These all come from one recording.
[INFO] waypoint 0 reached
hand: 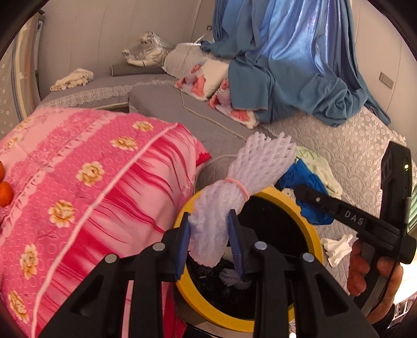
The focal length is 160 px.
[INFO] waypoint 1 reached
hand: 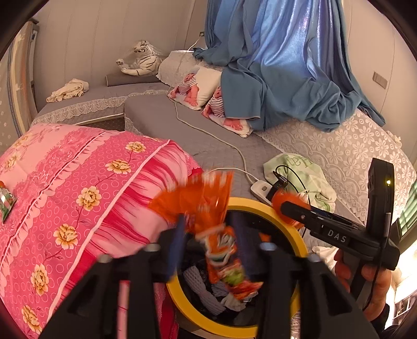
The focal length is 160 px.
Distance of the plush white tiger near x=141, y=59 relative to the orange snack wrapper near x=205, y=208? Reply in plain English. They're about 2200mm apart.
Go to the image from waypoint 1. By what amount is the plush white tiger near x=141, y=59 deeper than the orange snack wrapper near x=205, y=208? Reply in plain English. Roughly 1348mm.
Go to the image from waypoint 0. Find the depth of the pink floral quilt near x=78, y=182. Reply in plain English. That's 177mm.
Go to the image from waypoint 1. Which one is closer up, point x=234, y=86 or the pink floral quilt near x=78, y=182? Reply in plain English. Going with the pink floral quilt near x=78, y=182.
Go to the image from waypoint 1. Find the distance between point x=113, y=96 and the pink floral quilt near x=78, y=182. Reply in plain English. ~1263mm
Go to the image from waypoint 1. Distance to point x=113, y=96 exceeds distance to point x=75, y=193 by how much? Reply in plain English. It's 878mm deeper.
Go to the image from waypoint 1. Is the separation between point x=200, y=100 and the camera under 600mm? No.
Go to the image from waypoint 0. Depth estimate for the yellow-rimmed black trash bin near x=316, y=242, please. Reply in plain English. That's 237mm.
